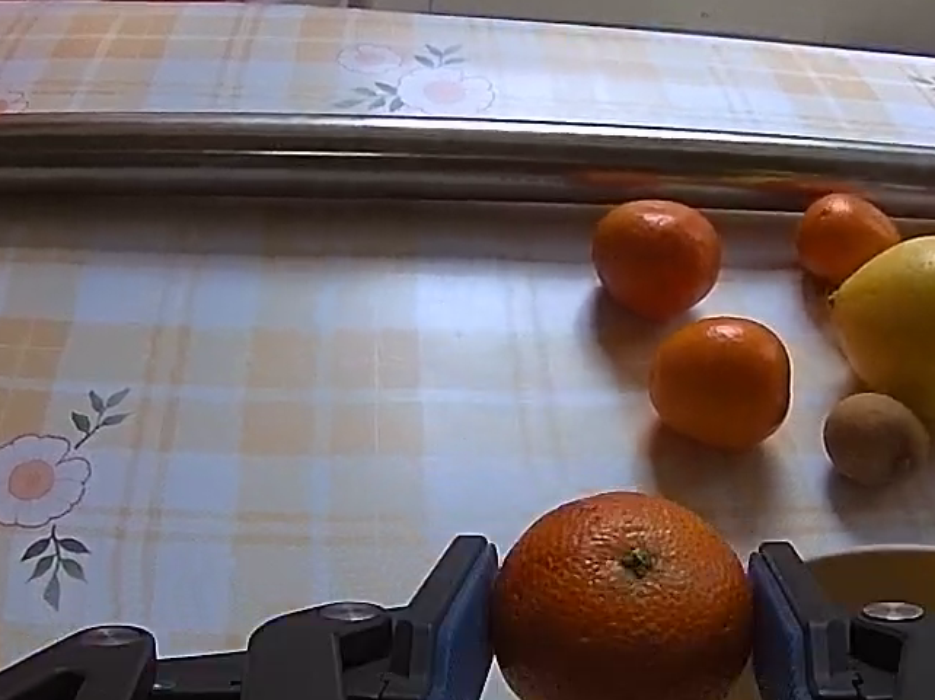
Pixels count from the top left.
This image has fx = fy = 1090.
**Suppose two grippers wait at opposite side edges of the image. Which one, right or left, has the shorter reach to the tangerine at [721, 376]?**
Right

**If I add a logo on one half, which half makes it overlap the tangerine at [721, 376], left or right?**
Right

